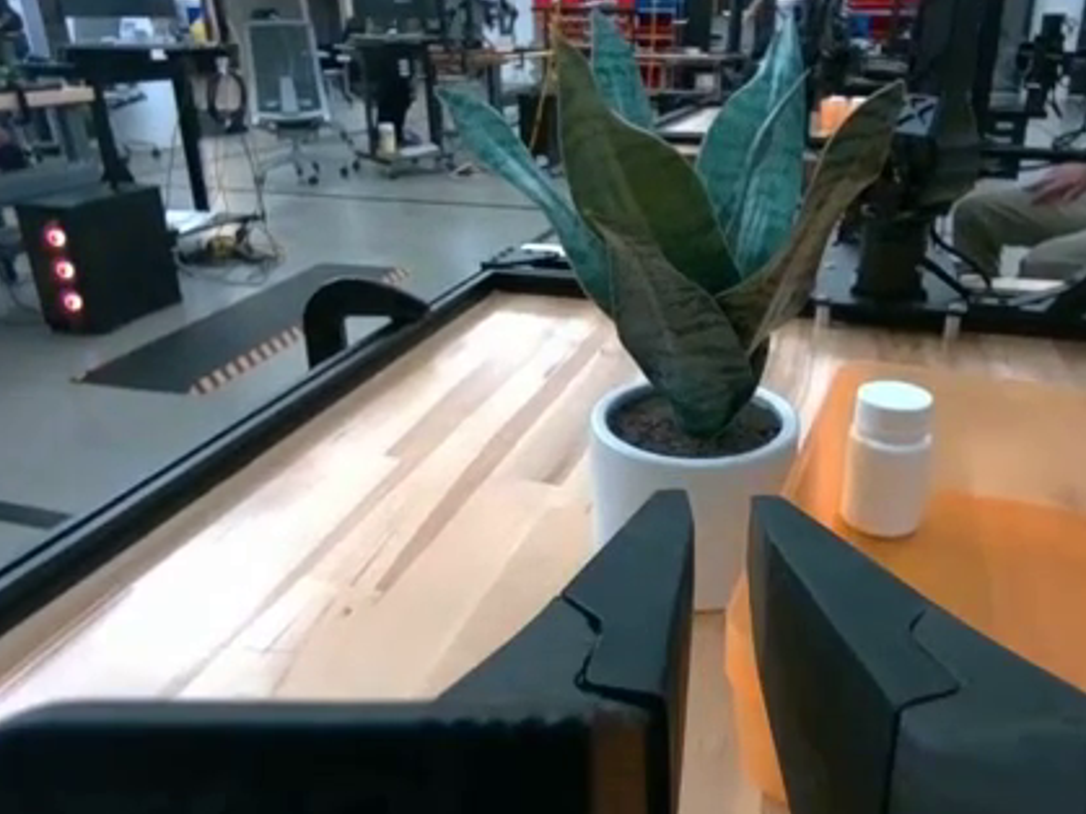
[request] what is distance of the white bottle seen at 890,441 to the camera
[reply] Roughly 40.1 cm.
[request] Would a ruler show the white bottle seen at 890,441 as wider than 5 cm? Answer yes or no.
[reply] no
